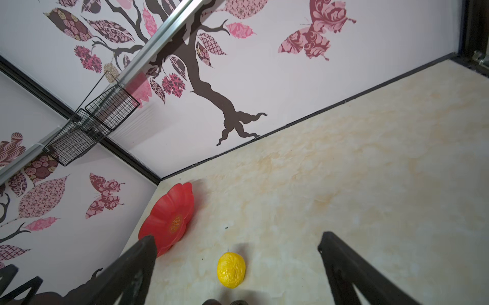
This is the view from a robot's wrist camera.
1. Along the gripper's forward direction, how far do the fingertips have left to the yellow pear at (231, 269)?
132 millimeters.
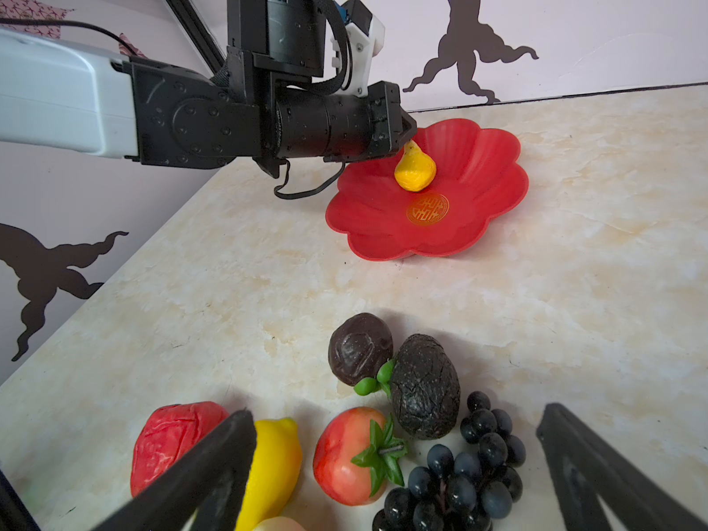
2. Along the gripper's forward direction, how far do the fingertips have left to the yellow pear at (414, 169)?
350 millimeters.
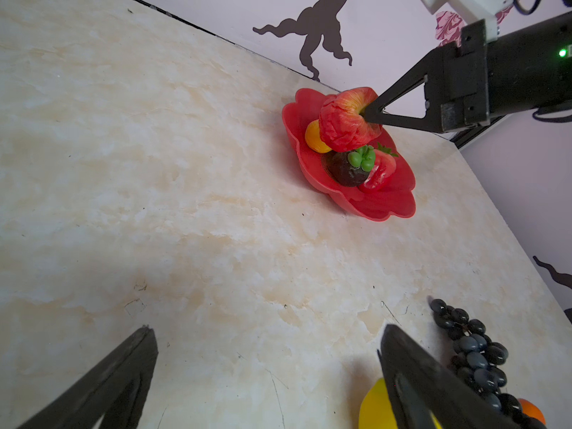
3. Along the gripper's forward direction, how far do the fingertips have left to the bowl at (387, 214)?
224 millimeters.
